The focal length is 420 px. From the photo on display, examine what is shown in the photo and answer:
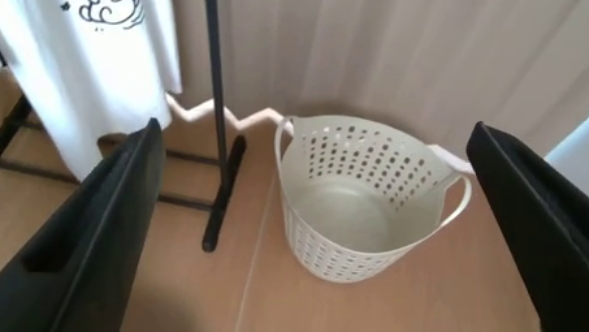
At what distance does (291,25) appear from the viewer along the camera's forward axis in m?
1.066

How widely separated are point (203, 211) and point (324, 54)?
22.65 inches

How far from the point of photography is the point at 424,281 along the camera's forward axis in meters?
1.204

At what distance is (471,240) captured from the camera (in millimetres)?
1293

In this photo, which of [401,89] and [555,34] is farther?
[401,89]

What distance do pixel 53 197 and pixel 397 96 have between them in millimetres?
1059

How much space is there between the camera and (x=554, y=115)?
46.53 inches

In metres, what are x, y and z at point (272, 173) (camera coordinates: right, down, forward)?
(-0.070, 0.025, 1.349)

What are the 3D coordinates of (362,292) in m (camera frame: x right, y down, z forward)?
(0.187, 0.349, 1.167)

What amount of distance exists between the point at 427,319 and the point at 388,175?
407 mm

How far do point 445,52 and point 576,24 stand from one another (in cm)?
28.0

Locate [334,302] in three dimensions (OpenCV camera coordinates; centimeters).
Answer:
(11.0, 36.9, 114.1)

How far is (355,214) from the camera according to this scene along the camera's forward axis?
50.18 inches

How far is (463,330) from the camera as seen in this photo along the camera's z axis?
114.4cm

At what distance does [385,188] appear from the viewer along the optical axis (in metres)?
1.249

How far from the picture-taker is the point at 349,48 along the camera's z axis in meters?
1.107

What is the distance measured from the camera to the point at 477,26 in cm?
97.5

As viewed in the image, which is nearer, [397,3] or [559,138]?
[397,3]

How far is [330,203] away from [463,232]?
0.422m

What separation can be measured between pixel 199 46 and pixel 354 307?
853 millimetres
